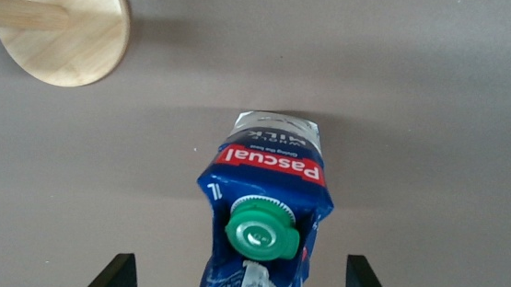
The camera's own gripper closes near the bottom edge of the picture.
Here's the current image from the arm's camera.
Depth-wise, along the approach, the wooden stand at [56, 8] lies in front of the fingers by 156 millimeters.
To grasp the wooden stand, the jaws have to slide left.
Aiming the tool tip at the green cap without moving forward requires 10 millimeters right and 20 millimeters up.
